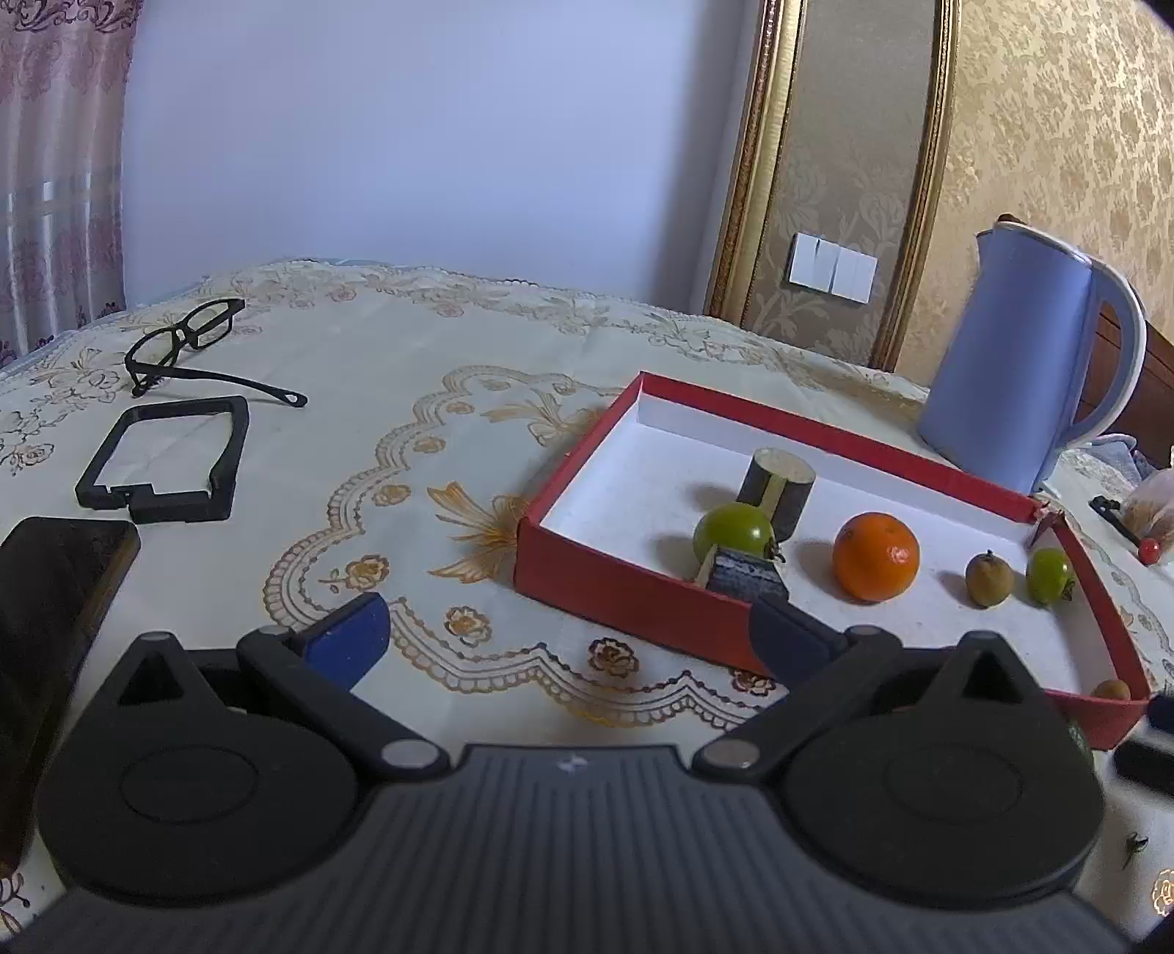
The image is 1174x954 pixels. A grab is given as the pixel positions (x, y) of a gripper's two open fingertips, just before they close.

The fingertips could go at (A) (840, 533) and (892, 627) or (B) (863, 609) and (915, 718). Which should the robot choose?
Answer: A

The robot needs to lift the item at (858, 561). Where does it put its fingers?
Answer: [[812, 579], [920, 580]]

